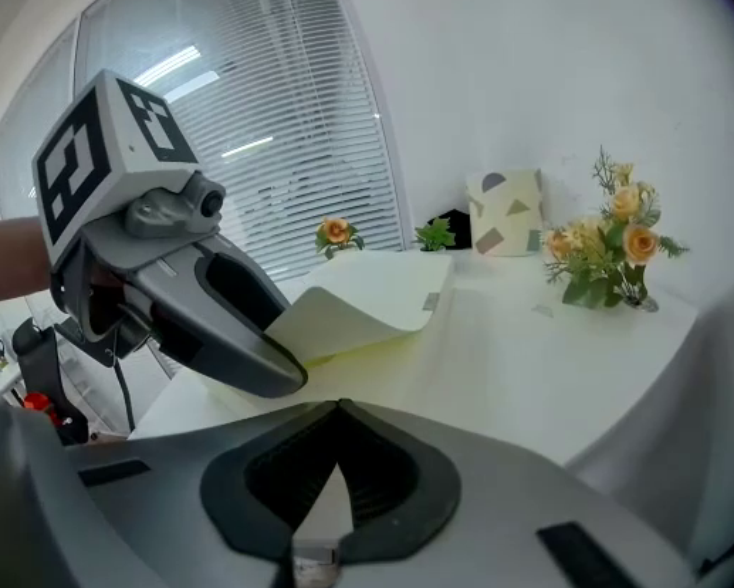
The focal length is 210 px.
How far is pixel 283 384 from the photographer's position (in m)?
0.10

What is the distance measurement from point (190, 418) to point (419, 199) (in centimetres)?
68.9

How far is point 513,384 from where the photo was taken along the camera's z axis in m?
0.16

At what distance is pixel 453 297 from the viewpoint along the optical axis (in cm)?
33.2

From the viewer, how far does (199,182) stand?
3.59 inches

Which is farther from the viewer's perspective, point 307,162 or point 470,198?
point 307,162

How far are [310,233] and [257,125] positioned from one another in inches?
14.21

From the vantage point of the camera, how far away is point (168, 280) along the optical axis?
7.0 centimetres

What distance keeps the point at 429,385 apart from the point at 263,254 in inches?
23.88

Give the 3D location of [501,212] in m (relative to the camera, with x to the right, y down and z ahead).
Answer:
(0.289, -0.171, 0.409)

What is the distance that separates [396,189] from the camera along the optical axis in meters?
0.59

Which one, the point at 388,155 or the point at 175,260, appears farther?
the point at 388,155

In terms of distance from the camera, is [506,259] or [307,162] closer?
[506,259]

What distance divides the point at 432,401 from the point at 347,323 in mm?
122

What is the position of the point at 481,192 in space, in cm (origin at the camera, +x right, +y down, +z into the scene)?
(25.5, -21.9, 42.4)

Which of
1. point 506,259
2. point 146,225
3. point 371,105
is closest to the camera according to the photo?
point 146,225

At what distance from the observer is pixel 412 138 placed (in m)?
0.53

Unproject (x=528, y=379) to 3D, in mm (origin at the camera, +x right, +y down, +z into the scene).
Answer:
(144, 74, 162)

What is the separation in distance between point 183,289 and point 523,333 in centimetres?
30.0

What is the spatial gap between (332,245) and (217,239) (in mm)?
358

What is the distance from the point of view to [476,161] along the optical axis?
57.0cm

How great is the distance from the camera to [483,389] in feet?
0.55

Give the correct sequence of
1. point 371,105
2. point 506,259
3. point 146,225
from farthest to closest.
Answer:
1. point 371,105
2. point 506,259
3. point 146,225
